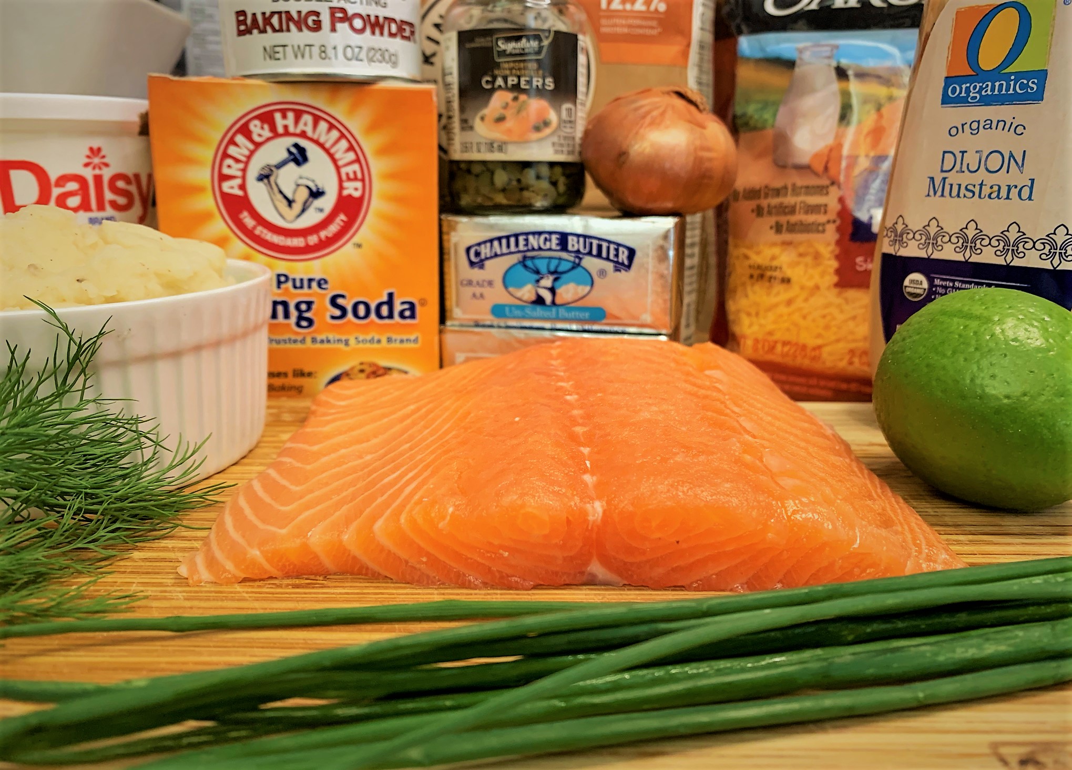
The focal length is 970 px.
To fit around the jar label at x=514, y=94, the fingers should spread 5 centimeters.
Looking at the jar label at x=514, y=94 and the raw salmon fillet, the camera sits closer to the raw salmon fillet.
